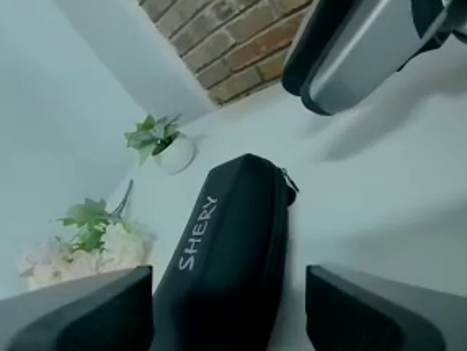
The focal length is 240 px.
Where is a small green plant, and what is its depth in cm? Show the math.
Pixel: (152, 136)
Opposite edges: (137, 149), (175, 116)
Size in the image = sqrt((175 - 137)^2 + (149 - 116)^2) = 50 px
Real size: about 7.0 cm
Distance from the camera = focal length * real size / size in the image = 240 * 7.0 / 50 = 33.6 cm
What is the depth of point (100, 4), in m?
0.498
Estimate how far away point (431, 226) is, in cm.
10.8
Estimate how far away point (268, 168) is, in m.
0.144
